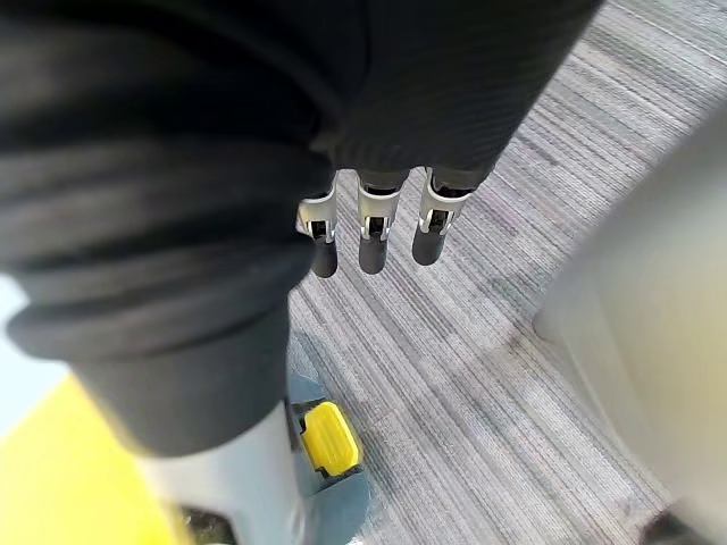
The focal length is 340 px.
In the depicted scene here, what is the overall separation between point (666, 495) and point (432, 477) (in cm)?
31.0

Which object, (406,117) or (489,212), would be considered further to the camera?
(489,212)

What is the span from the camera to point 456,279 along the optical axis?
60.4cm

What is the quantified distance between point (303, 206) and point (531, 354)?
52.3 centimetres

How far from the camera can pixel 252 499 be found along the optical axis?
0.238 feet

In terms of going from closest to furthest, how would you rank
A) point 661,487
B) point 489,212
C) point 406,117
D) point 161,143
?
1. point 161,143
2. point 406,117
3. point 661,487
4. point 489,212

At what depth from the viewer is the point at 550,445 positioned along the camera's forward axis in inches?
19.83

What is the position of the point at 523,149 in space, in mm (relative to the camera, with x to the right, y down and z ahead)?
(292, -239, 591)

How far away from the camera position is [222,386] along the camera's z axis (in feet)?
0.199

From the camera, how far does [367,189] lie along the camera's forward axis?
12.7 centimetres

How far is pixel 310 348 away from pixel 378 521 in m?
0.332

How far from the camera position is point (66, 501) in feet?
1.037

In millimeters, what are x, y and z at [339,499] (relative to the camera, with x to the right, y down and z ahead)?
(-24, 324, 525)

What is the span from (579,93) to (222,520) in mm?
739

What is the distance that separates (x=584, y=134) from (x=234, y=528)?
693 mm

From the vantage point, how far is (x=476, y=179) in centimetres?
11.1

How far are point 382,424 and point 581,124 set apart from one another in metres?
0.610

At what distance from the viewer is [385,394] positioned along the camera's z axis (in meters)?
0.625

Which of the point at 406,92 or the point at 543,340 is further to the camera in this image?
the point at 543,340

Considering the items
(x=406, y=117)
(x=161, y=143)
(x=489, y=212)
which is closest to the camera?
(x=161, y=143)

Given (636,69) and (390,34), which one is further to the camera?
(636,69)

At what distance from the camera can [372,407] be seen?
0.633 m

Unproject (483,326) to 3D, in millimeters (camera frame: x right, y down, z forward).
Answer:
(215, 65, 571)
